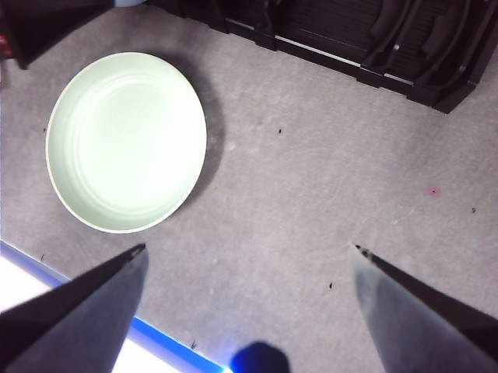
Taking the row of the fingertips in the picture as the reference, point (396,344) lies below it.
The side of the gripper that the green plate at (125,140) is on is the left.
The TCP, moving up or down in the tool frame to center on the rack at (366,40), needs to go 81 mm up.
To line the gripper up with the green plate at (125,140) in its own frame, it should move 152 mm left and 28 mm down.
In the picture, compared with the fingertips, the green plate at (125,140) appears higher.
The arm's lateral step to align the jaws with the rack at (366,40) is 110 mm right.
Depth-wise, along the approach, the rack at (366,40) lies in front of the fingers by 259 mm.
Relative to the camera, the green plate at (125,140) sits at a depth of 416 mm.
